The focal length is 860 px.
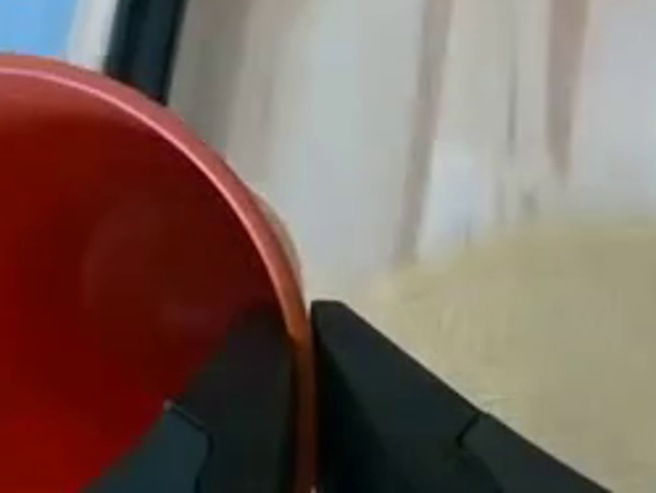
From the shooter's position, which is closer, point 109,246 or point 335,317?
point 335,317

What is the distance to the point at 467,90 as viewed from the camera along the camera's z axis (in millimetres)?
295

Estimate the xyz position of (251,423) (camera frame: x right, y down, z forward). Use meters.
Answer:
(-0.007, 0.015, 0.072)

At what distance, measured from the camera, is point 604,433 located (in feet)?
0.892

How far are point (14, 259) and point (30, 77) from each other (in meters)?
0.044

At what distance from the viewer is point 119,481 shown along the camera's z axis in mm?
62

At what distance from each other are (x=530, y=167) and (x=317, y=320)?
0.203 metres

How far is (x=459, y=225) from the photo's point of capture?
0.945 ft

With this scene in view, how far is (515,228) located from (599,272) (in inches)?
1.14

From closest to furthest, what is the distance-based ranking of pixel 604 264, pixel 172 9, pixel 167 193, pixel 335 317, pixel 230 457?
pixel 230 457 → pixel 335 317 → pixel 167 193 → pixel 604 264 → pixel 172 9

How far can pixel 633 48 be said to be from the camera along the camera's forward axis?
0.953 ft

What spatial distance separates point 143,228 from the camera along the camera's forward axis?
0.146 m

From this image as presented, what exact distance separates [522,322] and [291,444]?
21.3 cm

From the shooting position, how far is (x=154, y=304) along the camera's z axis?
149mm

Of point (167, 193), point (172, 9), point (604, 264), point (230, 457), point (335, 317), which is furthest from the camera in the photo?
point (172, 9)

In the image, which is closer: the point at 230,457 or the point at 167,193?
the point at 230,457

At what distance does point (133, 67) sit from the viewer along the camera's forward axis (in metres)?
0.303

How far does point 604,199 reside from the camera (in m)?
0.284

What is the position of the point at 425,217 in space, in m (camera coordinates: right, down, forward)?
(0.031, -0.010, 0.290)

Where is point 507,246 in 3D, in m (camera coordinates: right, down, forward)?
(0.057, 0.000, 0.283)

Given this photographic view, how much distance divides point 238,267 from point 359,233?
14.7 cm

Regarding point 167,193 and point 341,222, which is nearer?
point 167,193

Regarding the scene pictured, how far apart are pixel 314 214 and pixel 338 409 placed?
0.686 ft
